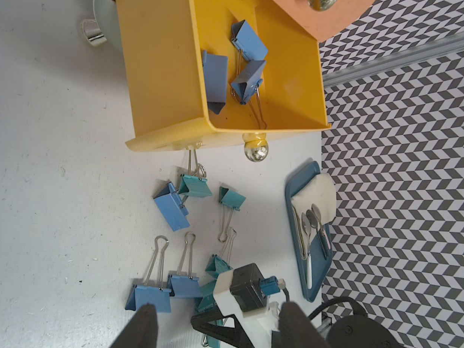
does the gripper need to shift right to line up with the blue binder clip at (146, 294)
Nope.
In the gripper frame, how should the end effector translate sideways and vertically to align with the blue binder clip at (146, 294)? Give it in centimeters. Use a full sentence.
In the end effector's frame, pointing the fingers straight at the blue binder clip at (146, 294) calls for a shift of 6.9 centimeters left and 16.7 centimeters down.
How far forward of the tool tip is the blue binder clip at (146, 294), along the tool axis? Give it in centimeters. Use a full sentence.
Only counting the approach direction, the blue binder clip at (146, 294) is forward of the fingertip plane by 13.4 centimeters.
